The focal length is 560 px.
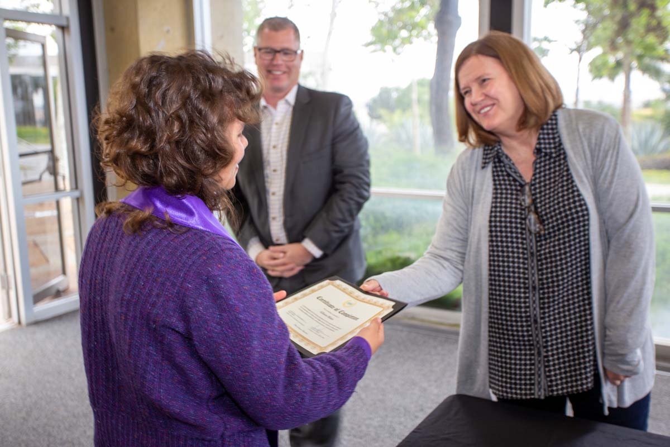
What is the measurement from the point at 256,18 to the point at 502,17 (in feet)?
6.28

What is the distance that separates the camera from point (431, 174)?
3941mm

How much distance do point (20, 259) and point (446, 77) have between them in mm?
3221

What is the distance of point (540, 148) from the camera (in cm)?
161

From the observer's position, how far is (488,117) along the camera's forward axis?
1.66 metres

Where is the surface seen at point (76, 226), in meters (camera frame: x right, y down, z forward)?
(-2.04, 0.02, 4.42)

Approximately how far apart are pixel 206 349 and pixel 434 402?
7.48ft

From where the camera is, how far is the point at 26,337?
382 cm

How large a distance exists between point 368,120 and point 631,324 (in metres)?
2.89

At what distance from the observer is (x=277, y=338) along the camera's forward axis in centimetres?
94

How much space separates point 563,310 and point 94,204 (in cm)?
381

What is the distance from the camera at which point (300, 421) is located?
1.00m

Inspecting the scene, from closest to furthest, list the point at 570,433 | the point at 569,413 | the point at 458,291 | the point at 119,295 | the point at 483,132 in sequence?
the point at 119,295
the point at 570,433
the point at 483,132
the point at 569,413
the point at 458,291

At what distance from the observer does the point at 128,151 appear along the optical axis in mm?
961

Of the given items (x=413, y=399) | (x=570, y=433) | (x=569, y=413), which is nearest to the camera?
(x=570, y=433)

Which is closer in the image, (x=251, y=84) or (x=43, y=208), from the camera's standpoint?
(x=251, y=84)

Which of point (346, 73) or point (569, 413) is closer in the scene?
point (569, 413)

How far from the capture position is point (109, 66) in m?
4.23

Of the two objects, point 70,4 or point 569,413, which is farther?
point 70,4

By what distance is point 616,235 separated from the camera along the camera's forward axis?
4.96 ft

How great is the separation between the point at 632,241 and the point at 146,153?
1.24m

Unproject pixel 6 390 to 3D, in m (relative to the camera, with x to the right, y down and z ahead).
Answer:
(-1.83, 0.93, 3.11)

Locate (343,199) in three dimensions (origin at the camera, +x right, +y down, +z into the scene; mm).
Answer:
(35, -102, 2400)
